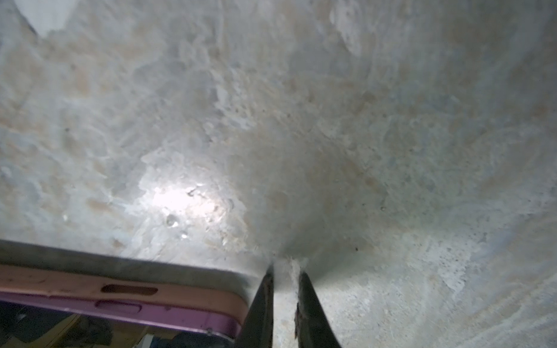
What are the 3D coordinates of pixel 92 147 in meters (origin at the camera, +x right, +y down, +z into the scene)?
(-0.065, -0.009, 0.072)

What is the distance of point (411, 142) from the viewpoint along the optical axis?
0.07 metres

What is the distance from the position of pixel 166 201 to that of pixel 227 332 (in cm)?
5.6

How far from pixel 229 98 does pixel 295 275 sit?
7.7 centimetres

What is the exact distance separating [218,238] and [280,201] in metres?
0.03

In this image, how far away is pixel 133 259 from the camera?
0.300 feet

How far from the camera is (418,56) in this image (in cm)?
6.1

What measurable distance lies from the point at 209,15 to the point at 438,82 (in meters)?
0.07

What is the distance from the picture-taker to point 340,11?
5.7 cm

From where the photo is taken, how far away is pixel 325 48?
2.38 inches

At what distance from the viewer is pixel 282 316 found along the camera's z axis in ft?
0.35

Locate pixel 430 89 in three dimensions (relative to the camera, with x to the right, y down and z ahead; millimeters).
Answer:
(50, -26, 65)

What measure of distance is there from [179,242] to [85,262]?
43 mm

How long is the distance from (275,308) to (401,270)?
6.4 cm

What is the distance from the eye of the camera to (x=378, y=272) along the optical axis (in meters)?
0.09

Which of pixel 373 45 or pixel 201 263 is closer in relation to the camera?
pixel 373 45

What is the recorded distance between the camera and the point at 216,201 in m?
0.08

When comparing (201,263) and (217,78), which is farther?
(201,263)

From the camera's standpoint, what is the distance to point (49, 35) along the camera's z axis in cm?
6.0

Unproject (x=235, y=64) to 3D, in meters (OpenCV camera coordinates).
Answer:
(-0.013, -0.032, 0.062)
